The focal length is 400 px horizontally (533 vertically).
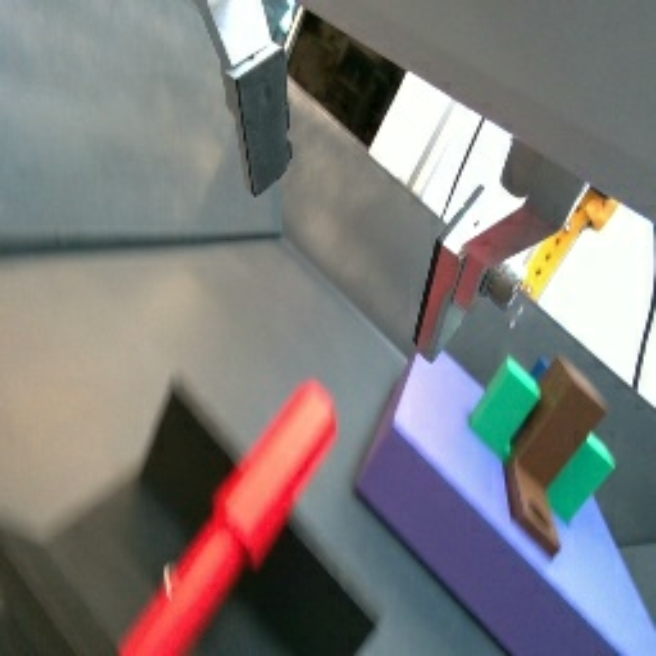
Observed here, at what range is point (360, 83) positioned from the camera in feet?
2.315

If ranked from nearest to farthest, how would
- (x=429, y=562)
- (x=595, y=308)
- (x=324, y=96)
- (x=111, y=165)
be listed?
(x=429, y=562) → (x=111, y=165) → (x=595, y=308) → (x=324, y=96)

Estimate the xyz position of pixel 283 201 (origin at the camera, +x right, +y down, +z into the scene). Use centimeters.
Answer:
(-5.7, -14.4, 60.5)

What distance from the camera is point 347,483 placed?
30.0cm

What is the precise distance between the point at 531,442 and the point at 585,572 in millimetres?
78

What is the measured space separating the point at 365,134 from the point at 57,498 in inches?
25.59

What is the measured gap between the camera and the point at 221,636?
0.546 feet

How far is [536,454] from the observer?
326 millimetres

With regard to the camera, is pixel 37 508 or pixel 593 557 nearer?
pixel 37 508

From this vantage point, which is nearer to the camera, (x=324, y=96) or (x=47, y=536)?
(x=47, y=536)

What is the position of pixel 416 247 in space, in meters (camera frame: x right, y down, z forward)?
(0.133, -0.084, 0.555)

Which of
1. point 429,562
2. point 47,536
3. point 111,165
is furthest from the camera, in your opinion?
point 111,165

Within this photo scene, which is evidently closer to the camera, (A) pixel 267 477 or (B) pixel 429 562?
(A) pixel 267 477

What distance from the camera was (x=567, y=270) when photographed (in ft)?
2.038

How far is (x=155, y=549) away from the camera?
174 mm

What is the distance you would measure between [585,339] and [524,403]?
36.8cm

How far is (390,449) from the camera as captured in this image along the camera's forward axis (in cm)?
28.0

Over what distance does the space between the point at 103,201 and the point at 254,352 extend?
0.150 metres

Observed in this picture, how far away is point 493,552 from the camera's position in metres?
0.265

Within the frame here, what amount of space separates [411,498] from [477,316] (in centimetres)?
31.9

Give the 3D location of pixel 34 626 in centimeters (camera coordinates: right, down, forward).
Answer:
(-7.8, 6.1, 10.9)

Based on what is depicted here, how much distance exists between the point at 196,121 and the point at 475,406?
1.228 ft

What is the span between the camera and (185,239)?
40.3 cm
